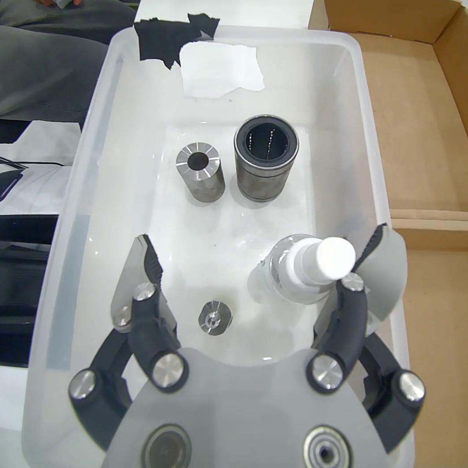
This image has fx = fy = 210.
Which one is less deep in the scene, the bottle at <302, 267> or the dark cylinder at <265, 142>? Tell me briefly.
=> the bottle
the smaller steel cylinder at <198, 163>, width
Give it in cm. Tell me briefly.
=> I'd say 3.6 centimetres.
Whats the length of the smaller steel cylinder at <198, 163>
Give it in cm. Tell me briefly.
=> Best guess, 5.7 centimetres.
